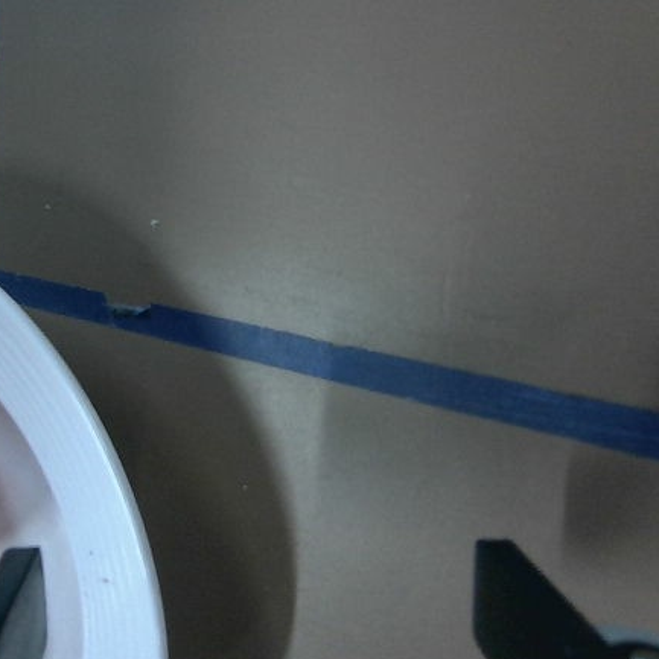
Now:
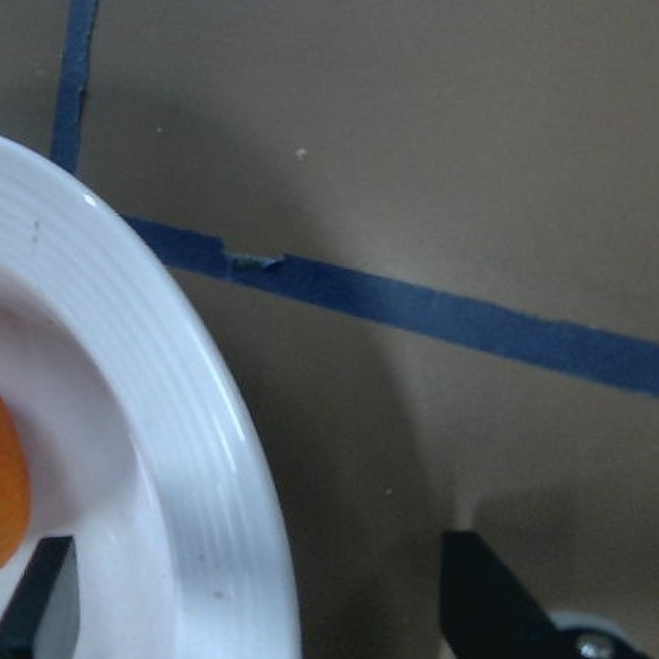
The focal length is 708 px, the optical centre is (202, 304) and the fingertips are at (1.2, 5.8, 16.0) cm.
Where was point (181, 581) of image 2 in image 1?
[80, 571]
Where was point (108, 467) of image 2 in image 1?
[36, 484]
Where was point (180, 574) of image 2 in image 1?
[79, 566]
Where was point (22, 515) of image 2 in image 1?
out of view
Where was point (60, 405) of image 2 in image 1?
out of view
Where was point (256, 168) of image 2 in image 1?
[123, 235]
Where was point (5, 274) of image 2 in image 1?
out of view
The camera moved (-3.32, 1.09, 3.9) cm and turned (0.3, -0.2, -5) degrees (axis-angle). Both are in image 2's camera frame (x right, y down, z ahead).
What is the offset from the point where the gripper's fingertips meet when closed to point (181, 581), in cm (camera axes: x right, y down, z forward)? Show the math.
In image 1: (80, 571)
Lens distortion: small
Without the rotation = (80, 571) rotated by (-0.3, 0.2, 5) degrees = (59, 563)
Parallax in x = 59 - 181 = -122 px
Pixels from centre = 59 - 202 = -143 px
Depth = (focal length · move right - pixels from centre · move ahead) / parallax = (708 · (-3.32) - (-143) · 3.9) / (-122) = (-2350.56 - (-557.7)) / (-122) = -1792.86 / (-122) = 14.7 cm
Right of the camera = (x - centre x) · depth / focal length = (181 - 202) · 14.7 / 708 = -0.4 cm
Down from the camera = (y - centre y) · depth / focal length = (581 - 304) · 14.7 / 708 = 5.8 cm
Offset = (right, down, depth) - fingertips = (-0.4, 5.8, 14.7) - (1.2, 5.8, 16.0) = (-1.6, 0.0, -1.3) cm
Would the fingertips close on that exact spot? yes
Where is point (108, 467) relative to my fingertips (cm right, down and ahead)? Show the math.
In image 1: (36, 484)
Lens distortion: small
Without the rotation = (36, 484) rotated by (-0.3, 0.2, 5) degrees = (23, 473)
Parallax in x = 23 - 108 = -85 px
Pixels from centre = 23 - 202 = -179 px
Depth = (focal length · move right - pixels from centre · move ahead) / parallax = (708 · (-3.32) - (-179) · 3.9) / (-85) = (-2350.56 - (-698.1)) / (-85) = -1652.46 / (-85) = 19.4 cm
Right of the camera = (x - centre x) · depth / focal length = (108 - 202) · 19.4 / 708 = -2.6 cm
Down from the camera = (y - centre y) · depth / focal length = (467 - 304) · 19.4 / 708 = 4.5 cm
Offset = (right, down, depth) - fingertips = (-2.6, 4.5, 19.4) - (1.2, 5.8, 16.0) = (-3.8, -1.3, 3.4) cm
Would the fingertips close on that exact spot? no
